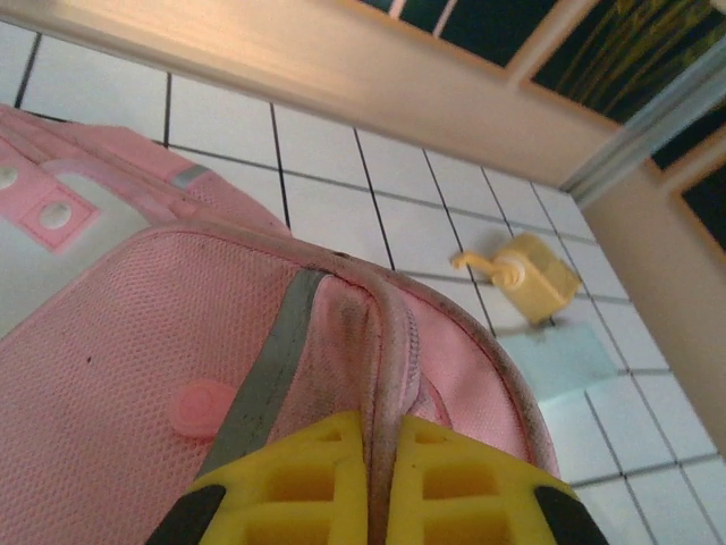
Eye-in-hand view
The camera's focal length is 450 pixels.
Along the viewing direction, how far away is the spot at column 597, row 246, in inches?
25.7in
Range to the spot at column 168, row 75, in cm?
41.5cm
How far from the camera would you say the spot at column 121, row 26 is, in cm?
40.5cm
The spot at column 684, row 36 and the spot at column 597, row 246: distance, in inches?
11.0in
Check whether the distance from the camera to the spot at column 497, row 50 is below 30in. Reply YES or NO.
YES
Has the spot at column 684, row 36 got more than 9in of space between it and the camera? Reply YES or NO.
YES
